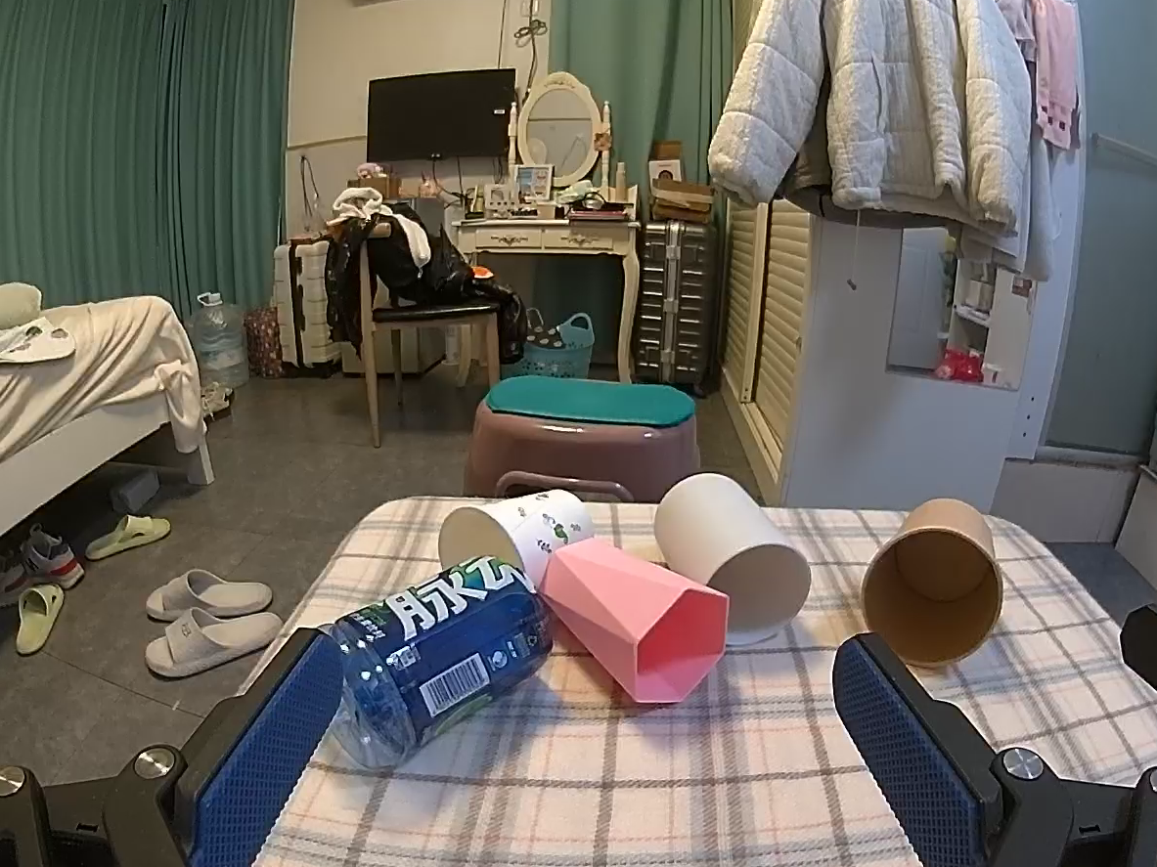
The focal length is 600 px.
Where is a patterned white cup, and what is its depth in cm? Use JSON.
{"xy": [516, 535], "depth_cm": 33.2}
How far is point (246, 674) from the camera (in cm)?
93.2
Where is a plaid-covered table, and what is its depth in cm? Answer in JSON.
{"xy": [609, 823], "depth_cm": 22.6}
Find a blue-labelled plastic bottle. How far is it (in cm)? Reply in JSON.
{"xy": [443, 662], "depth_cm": 24.6}
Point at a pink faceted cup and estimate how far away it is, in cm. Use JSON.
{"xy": [639, 628], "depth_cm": 27.0}
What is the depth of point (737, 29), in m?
2.079
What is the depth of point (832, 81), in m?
0.842
